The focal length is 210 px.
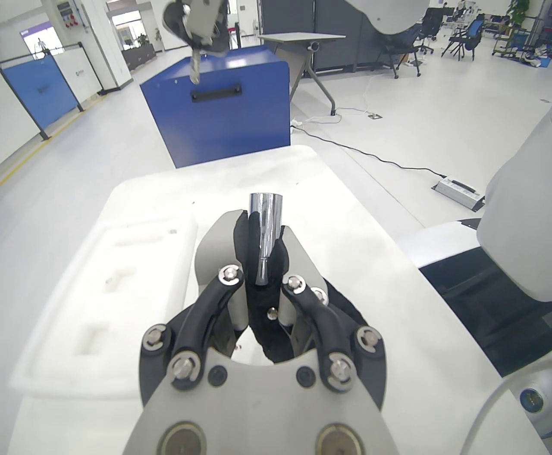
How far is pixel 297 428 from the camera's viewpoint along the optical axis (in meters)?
0.049

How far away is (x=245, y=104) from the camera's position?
584 millimetres

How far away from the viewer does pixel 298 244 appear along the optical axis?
0.112 m

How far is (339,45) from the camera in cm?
324.7

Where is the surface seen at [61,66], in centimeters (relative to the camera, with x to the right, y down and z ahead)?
(-390.3, -317.0, 350.4)

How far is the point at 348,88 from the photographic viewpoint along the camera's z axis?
2993mm

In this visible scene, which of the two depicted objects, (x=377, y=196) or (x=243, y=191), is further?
(x=377, y=196)

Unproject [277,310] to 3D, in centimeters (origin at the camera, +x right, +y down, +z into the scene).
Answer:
(0.7, 4.0, 10.5)

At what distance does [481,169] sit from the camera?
4.756ft

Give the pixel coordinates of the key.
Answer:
[194,69]

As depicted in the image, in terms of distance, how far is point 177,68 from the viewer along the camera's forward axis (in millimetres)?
753

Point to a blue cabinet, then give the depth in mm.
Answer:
(224,107), 585 mm

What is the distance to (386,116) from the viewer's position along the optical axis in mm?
2222

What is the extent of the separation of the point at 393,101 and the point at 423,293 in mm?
3155

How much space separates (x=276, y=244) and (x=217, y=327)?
0.051m

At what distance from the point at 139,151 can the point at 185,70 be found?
6.221 feet

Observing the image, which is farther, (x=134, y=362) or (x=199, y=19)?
(x=134, y=362)

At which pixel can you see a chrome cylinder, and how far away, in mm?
[267, 217], 112 mm

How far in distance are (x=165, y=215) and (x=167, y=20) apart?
317mm

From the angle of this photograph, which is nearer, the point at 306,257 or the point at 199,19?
the point at 306,257
